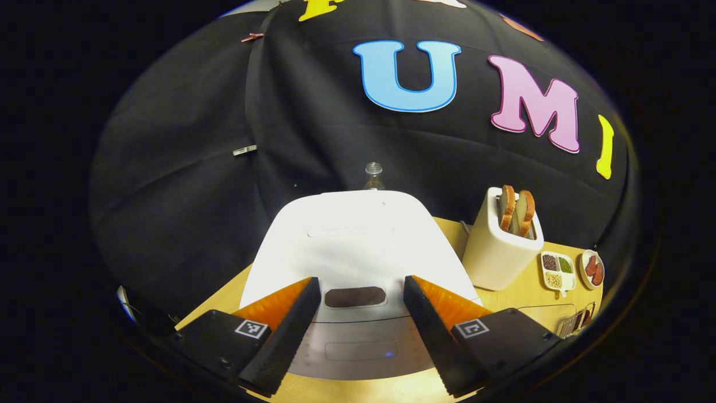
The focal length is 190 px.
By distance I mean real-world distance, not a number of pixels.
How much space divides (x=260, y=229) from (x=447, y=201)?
84.7 cm

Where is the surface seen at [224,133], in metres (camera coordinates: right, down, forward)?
(-0.547, -0.323, 0.563)

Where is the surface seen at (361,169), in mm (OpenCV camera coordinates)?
(13, -122, 615)

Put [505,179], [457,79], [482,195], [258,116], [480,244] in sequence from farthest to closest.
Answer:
1. [258,116]
2. [482,195]
3. [505,179]
4. [457,79]
5. [480,244]

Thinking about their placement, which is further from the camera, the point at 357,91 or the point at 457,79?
the point at 357,91

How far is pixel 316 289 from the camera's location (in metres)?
0.139

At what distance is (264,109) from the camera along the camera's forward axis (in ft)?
2.032

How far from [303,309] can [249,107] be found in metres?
0.863

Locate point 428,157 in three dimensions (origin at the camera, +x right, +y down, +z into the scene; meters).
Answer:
(0.209, -0.152, 0.510)

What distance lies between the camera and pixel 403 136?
0.511 metres

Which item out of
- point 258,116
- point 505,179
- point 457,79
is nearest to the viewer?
point 457,79

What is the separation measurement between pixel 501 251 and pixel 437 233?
0.158 meters

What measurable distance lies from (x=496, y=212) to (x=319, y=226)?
1.039 ft

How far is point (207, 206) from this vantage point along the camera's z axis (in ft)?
1.864

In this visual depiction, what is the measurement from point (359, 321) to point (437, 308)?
6.7cm

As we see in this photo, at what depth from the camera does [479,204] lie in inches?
19.56

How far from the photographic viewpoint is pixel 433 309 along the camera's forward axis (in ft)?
0.296

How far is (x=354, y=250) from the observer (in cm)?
19.1

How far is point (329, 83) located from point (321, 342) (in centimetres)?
71.8

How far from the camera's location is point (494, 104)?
33.2 centimetres

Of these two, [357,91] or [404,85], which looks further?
[357,91]

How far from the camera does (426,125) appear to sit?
18.36 inches

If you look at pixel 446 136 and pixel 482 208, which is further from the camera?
pixel 446 136
